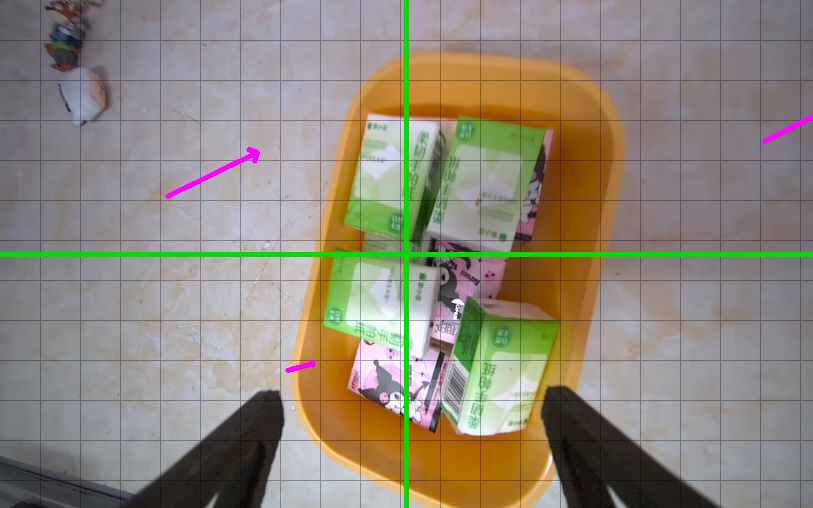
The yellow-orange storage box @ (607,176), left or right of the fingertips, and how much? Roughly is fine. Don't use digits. Right by eleven centimetres.
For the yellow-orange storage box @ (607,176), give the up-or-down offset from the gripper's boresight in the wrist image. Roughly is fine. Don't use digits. Up by five centimetres.
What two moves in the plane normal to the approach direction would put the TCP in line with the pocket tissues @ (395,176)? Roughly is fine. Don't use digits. Left by one centimetre; up by five centimetres.
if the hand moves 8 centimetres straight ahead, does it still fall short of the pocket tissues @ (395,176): Yes.
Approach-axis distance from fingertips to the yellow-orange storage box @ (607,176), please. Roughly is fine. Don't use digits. Nine centimetres.
